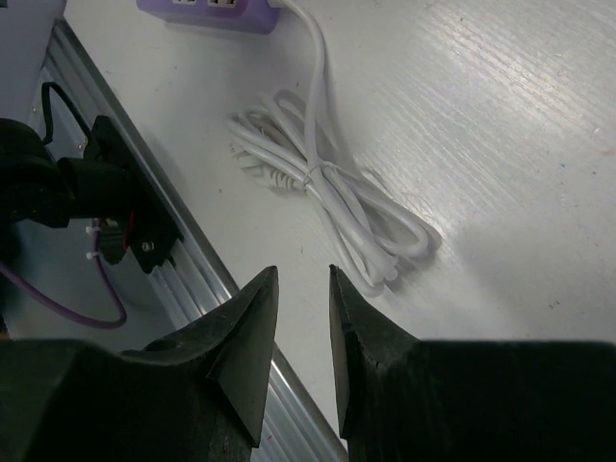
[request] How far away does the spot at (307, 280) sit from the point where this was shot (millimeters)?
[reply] 291
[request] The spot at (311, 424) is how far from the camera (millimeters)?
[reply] 293
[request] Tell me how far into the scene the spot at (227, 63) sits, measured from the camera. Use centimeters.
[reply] 33.0
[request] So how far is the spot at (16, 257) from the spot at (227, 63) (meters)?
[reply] 0.594
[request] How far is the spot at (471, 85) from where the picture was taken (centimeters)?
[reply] 21.5
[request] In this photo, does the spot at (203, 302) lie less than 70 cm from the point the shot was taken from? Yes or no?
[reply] Yes
